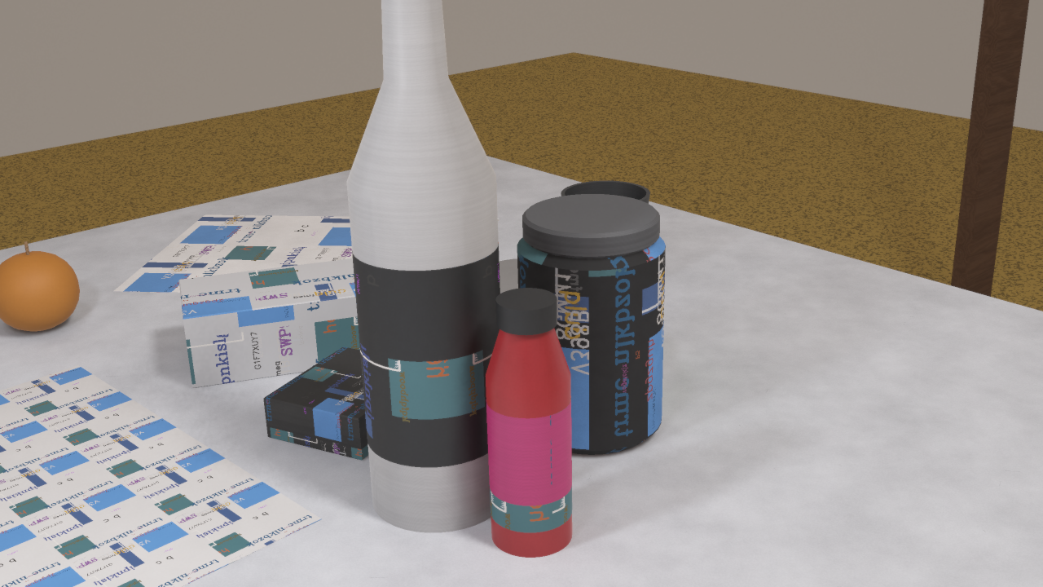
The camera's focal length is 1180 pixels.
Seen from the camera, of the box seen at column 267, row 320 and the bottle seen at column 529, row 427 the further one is the box.
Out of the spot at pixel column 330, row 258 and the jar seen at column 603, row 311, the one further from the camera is the spot at pixel column 330, row 258.
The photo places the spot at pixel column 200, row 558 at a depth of 61 cm.
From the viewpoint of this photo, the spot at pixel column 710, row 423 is 74 cm away.
